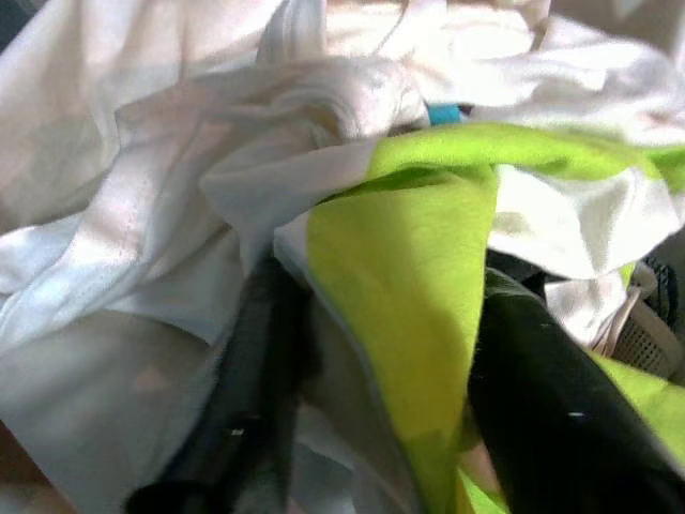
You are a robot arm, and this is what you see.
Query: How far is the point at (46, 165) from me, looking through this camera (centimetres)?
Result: About 23.1 cm.
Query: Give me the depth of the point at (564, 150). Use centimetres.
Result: 9.5 cm or so.
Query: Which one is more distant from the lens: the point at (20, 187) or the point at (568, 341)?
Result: The point at (20, 187).
